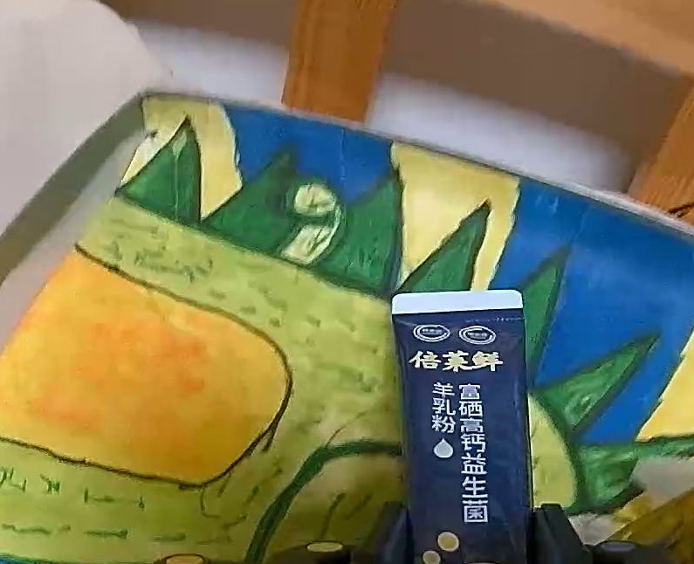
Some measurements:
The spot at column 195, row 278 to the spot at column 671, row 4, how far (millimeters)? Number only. 236
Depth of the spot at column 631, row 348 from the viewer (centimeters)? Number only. 23.5
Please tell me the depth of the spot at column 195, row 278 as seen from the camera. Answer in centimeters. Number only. 25.2
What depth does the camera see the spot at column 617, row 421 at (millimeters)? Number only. 217
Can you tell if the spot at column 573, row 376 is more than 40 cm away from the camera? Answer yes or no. No
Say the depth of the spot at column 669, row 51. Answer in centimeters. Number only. 25.8
